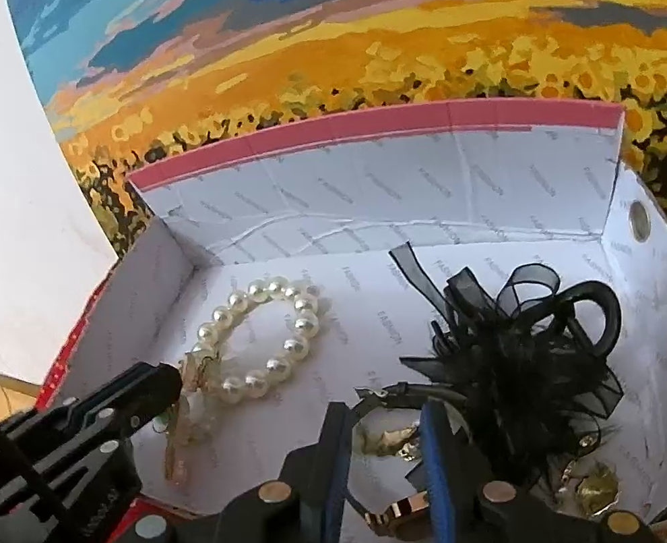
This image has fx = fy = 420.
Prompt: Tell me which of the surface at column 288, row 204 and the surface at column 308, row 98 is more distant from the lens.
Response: The surface at column 288, row 204

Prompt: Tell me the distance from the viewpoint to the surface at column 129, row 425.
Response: Approx. 13.9 centimetres

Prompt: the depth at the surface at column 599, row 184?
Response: Approx. 16.3 centimetres

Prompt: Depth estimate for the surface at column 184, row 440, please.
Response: Approx. 17.9 centimetres

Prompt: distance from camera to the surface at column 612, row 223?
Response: Approx. 17.1 centimetres

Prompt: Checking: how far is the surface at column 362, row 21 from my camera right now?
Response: Approx. 16.9 centimetres

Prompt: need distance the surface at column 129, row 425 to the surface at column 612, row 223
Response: Approx. 23.6 centimetres

